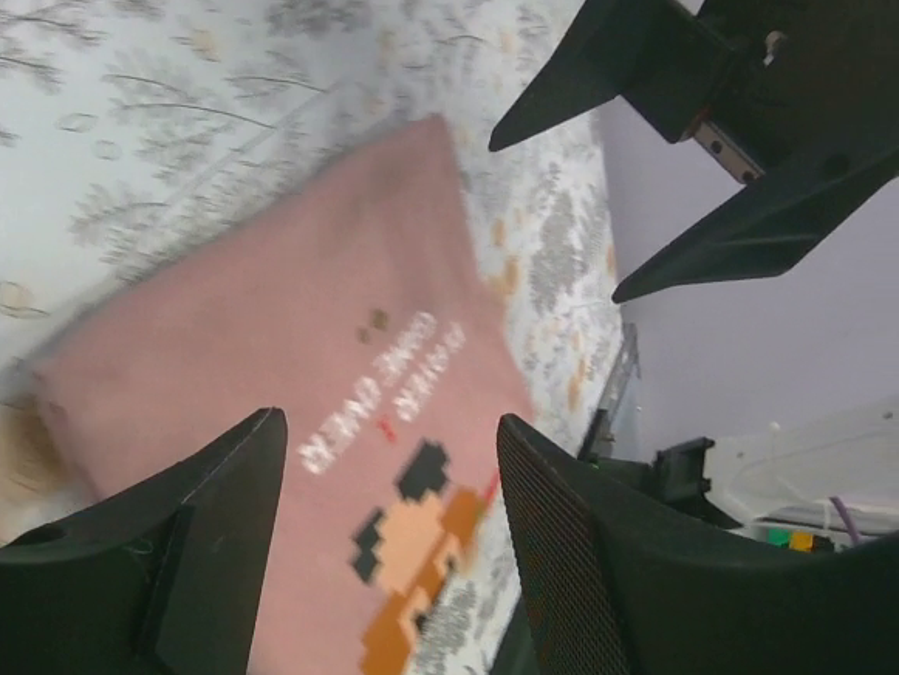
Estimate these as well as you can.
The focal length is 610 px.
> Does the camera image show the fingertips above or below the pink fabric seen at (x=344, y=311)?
Below
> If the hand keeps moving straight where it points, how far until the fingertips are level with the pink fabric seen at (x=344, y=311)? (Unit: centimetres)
About 10cm
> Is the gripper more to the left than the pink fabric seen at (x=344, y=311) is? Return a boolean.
False
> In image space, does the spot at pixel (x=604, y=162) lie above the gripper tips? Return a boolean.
True
